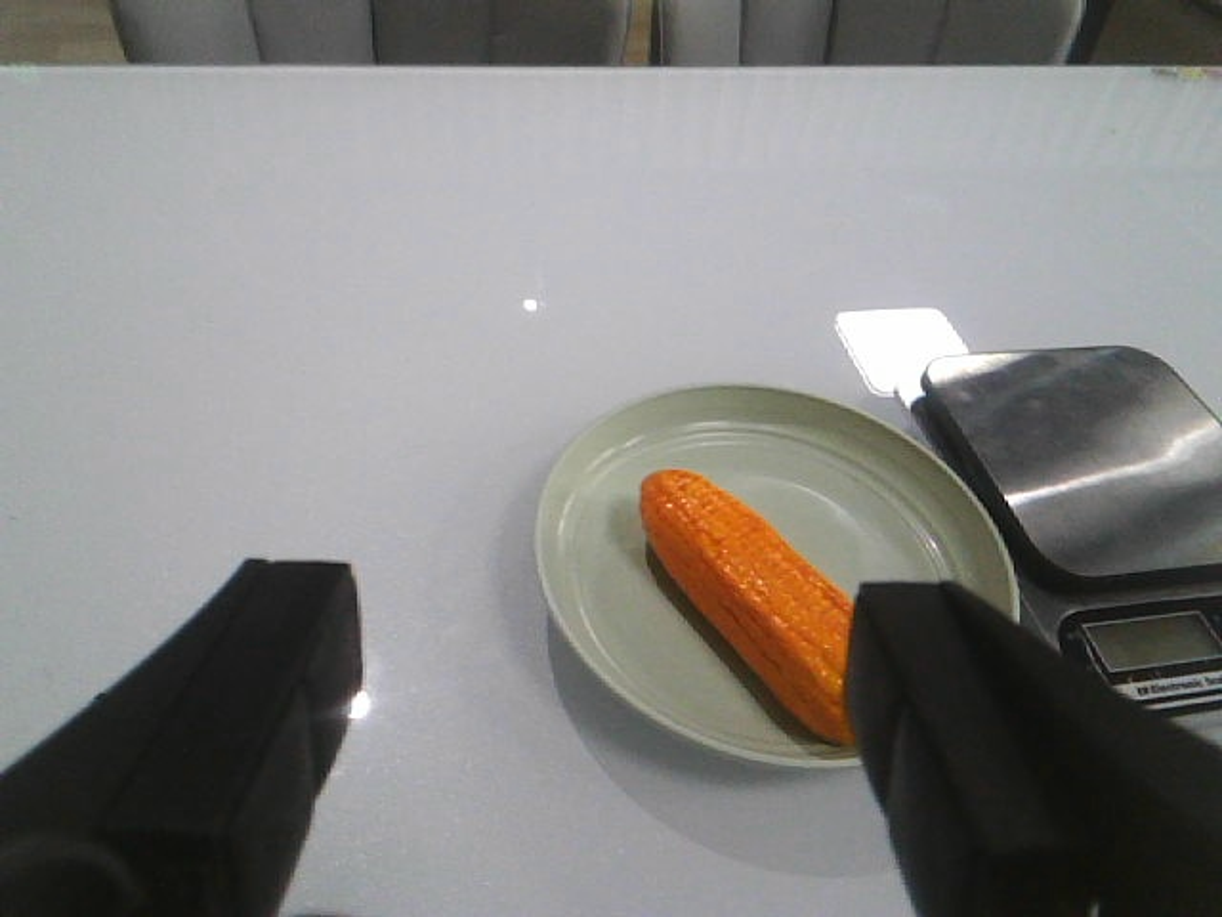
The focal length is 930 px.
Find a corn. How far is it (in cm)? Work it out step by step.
Pixel: (783, 616)
Endpoints: (722, 634), (805, 560)
Span in pixels = √((805 - 722)² + (634 - 560)²) = 111 px
Physical span ≈ 4.2 cm
Depth = focal length · physical span / span in pixels = 930 · 4.2 / 111 = 35.2 cm
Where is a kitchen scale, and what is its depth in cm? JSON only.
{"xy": [1089, 449], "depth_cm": 43.2}
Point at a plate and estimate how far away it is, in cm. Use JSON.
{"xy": [860, 497], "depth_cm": 43.8}
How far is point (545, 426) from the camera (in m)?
0.47
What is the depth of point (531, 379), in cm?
49.5
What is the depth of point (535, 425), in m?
0.47
